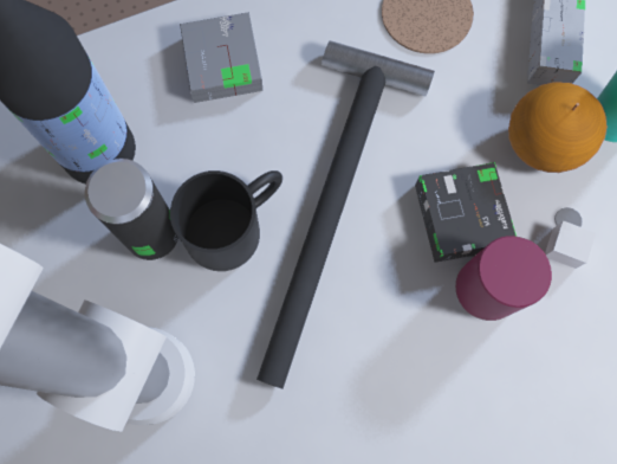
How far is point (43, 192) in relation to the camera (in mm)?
636

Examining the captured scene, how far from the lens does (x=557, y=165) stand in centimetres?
60.5

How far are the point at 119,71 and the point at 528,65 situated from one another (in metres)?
0.42

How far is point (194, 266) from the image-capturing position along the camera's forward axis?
2.035ft

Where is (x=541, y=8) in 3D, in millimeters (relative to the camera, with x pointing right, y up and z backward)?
(233, 224, -667)

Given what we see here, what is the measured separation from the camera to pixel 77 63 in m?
0.47

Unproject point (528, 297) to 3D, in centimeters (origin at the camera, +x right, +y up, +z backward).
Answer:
(17.6, -5.2, -53.8)

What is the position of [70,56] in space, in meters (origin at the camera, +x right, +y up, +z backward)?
(-0.173, 0.127, -0.464)

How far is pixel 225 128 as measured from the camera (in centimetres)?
65.9

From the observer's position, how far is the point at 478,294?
560 mm

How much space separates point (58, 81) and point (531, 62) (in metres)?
0.46

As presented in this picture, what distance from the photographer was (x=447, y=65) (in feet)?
2.24

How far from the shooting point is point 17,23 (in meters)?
0.42

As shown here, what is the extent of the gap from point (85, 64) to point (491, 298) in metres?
0.37

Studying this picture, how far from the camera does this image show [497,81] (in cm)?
67.9
